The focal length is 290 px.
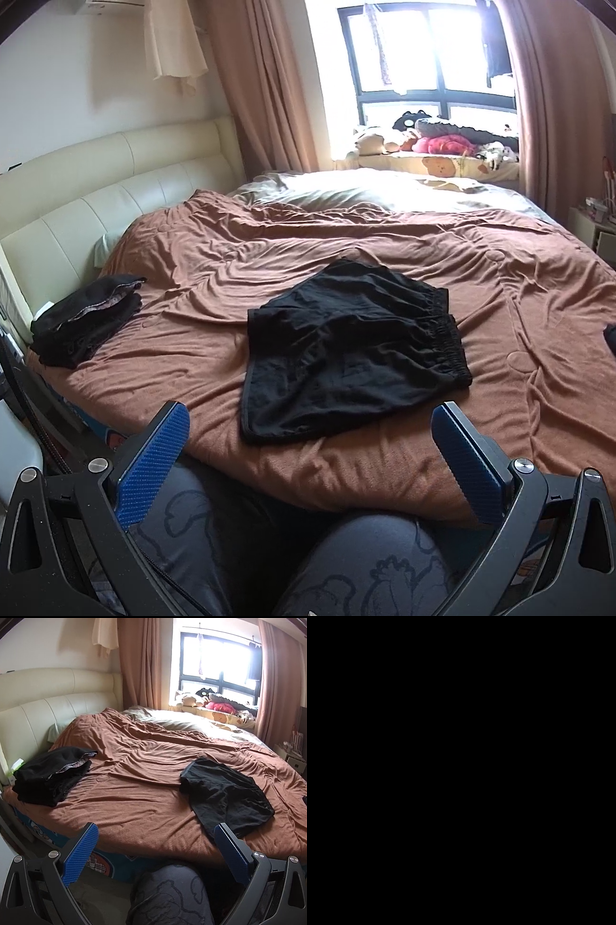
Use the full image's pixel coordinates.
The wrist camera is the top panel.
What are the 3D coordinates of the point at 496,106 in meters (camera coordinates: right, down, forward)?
(1.549, -1.717, 1.711)

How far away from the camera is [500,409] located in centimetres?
28.7

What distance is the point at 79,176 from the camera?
0.907 metres

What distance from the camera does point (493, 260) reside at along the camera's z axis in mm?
642

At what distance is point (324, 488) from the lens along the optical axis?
262 millimetres

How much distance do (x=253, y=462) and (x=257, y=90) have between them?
2044 mm

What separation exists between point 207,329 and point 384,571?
20.92 inches

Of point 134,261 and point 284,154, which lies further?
point 284,154

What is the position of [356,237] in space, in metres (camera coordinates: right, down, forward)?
(0.155, -0.230, 0.946)

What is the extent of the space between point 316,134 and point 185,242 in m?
1.233

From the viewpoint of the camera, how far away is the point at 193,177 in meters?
1.526

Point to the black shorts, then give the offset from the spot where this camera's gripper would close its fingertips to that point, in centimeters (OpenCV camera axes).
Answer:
(349,351), offset (5.5, 1.5, 28.5)

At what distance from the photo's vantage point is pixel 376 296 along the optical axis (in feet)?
1.827

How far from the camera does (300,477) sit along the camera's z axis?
273 millimetres

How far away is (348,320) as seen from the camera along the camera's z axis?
44.1cm

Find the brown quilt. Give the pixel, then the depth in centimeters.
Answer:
(407, 465), 25.8 centimeters

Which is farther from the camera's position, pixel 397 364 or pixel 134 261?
pixel 134 261

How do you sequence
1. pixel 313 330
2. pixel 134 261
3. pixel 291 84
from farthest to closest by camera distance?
pixel 291 84, pixel 134 261, pixel 313 330

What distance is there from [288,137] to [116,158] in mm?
1055
